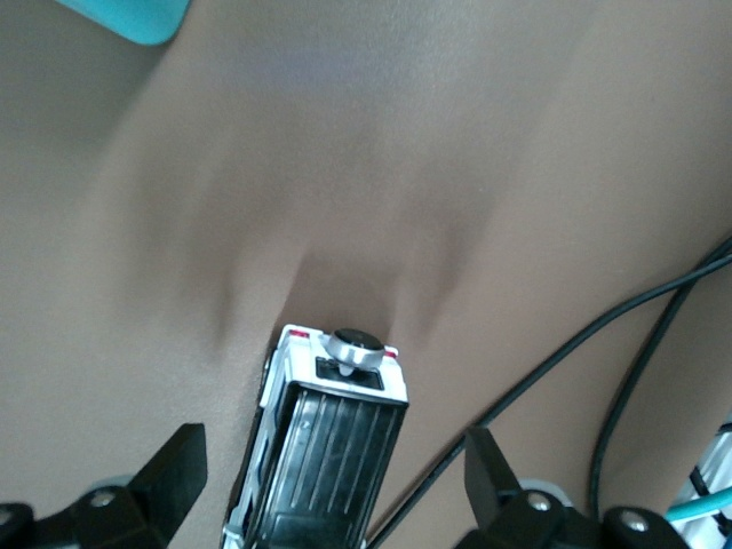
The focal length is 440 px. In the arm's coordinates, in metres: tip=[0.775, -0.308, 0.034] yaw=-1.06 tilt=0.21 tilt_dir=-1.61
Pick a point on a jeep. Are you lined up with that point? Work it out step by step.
Jeep: at (333, 435)
Where the gripper would land: (339, 437)
Gap right in the picture ≈ -0.003 m
Gap up in the picture ≈ 0.005 m
Picture right, in the arm's axes = (cos(yaw), sin(yaw)) = (cos(-1.06), sin(-1.06)) = (0.489, -0.872)
Picture up, in the arm's axes = (-sin(yaw), cos(yaw)) = (0.872, 0.489)
Move = gap right * picture right + gap up * picture up = -0.003 * (0.489, -0.872) + 0.005 * (0.872, 0.489) = (0.003, 0.005) m
Goal = tip + move = (0.775, -0.308) + (0.003, 0.005) = (0.778, -0.303) m
Length of the move = sqrt(0.003^2 + 0.005^2) = 0.006 m
Lined up (within 0.02 m)? 0.006 < 0.02, so yes
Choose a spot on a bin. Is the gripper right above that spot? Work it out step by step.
Bin: at (127, 17)
Where the gripper would land: (339, 437)
Gap right in the picture ≈ -0.059 m
Gap up in the picture ≈ 0.142 m
Picture right, in the arm's axes = (cos(yaw), sin(yaw)) = (cos(-1.06), sin(-1.06)) = (0.489, -0.872)
Picture up, in the arm's axes = (-sin(yaw), cos(yaw)) = (0.872, 0.489)
Move = gap right * picture right + gap up * picture up = -0.059 * (0.489, -0.872) + 0.142 * (0.872, 0.489) = (0.095, 0.121) m
Goal = tip + move = (0.775, -0.308) + (0.095, 0.121) = (0.870, -0.187) m
Length of the move = sqrt(0.095^2 + 0.121^2) = 0.154 m
Lined up (within 0.02 m)? 0.154 >= 0.02, so no
